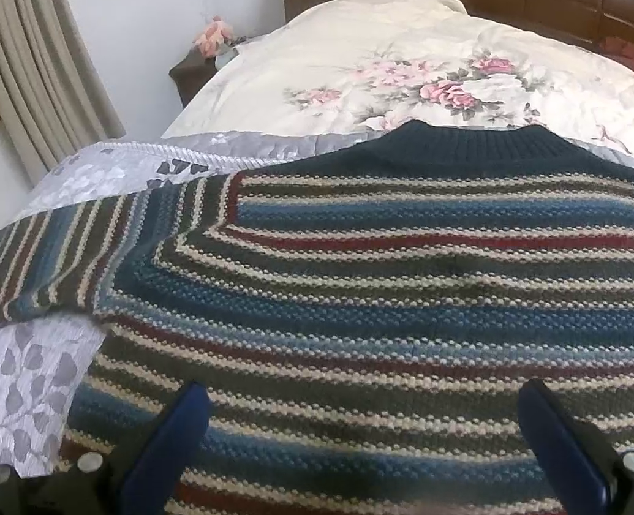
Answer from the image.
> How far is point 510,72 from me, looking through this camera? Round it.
around 86 centimetres
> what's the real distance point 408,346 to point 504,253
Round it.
around 9 centimetres
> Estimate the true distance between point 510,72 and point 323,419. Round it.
around 105 centimetres
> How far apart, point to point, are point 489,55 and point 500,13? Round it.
around 53 centimetres
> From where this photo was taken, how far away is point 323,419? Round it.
around 19 centimetres
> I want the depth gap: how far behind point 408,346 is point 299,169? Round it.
around 13 centimetres
